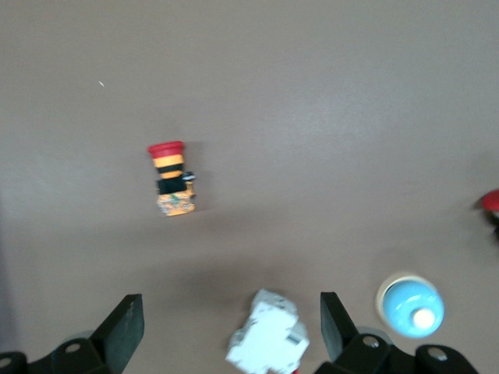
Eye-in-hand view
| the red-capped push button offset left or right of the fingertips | left 6.9cm |
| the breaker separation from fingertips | 18.1cm |
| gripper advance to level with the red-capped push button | 15.9cm |
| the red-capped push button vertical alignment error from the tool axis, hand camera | up 5.1cm |
